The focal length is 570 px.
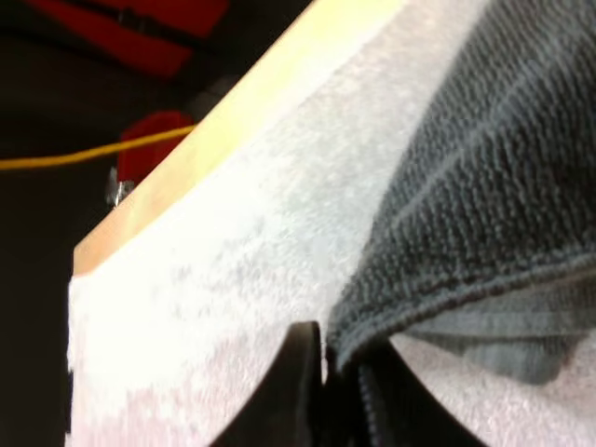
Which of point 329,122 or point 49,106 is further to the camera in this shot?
point 49,106

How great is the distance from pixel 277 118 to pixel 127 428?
350 millimetres

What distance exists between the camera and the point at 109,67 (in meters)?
1.527

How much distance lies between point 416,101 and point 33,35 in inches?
54.04

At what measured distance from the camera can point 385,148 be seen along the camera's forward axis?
12.72 inches

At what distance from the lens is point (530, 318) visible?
236 mm

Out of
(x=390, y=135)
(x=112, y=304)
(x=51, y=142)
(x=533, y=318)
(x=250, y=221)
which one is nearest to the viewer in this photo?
(x=533, y=318)

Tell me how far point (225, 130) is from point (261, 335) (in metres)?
0.179

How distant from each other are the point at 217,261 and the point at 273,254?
80mm

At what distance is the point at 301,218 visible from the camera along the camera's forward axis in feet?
1.247

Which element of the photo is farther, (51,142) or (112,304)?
(51,142)

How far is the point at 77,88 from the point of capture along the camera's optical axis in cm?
146.9

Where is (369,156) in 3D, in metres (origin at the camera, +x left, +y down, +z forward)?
(-0.038, -0.044, 0.333)

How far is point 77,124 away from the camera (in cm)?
145.5

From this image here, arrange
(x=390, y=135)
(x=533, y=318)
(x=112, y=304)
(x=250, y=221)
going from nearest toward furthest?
(x=533, y=318) → (x=390, y=135) → (x=250, y=221) → (x=112, y=304)

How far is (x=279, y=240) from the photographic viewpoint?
1.303 feet

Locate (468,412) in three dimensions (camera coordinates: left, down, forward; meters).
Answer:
(-0.075, 0.083, 0.263)

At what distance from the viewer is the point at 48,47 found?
1.425 metres

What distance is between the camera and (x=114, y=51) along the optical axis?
60.82 inches

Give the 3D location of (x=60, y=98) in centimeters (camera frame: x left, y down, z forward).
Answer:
(61.4, -33.7, 143.5)

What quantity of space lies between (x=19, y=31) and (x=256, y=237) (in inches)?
49.43

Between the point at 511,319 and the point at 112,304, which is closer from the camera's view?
the point at 511,319

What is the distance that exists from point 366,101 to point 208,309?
223mm
